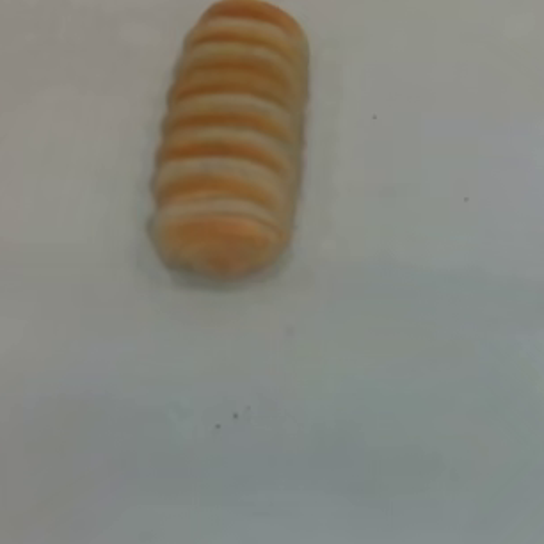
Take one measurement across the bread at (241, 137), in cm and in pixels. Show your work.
Real size: about 6.2 cm
Edge pixels: (162, 126), (301, 147)
Apparent size = sqrt((301 - 162)^2 + (147 - 126)^2) = 141 px
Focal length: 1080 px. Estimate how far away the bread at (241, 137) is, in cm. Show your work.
Distance = focal length * real size / apparent size = 1080 * 6.2 / 141 = 47.5 cm
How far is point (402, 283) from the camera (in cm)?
49.8
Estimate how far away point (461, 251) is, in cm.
50.8
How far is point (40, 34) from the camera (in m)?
0.557
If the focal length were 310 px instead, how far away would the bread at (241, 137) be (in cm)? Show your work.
Distance = focal length * real size / apparent size = 310 * 6.2 / 141 = 13.6 cm
